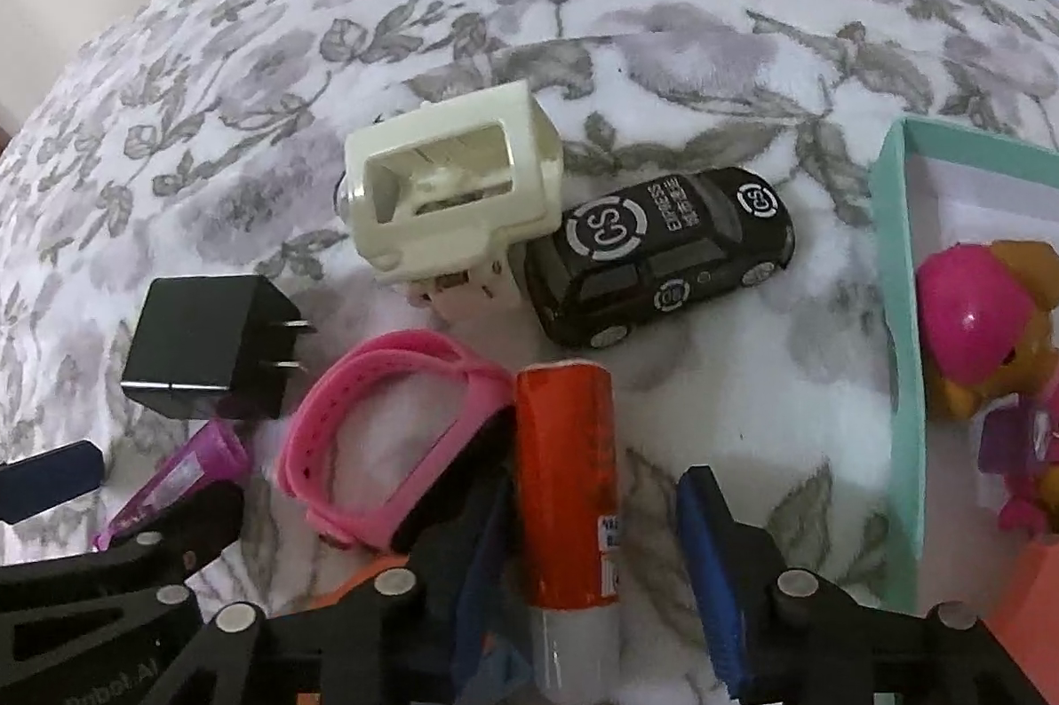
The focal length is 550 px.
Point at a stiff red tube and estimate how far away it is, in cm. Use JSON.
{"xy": [568, 485], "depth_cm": 10.7}
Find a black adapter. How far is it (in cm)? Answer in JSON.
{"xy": [212, 348], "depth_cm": 12.8}
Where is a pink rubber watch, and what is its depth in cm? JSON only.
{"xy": [404, 352], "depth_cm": 13.3}
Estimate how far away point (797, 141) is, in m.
0.163
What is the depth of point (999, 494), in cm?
11.0
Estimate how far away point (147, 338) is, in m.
0.130
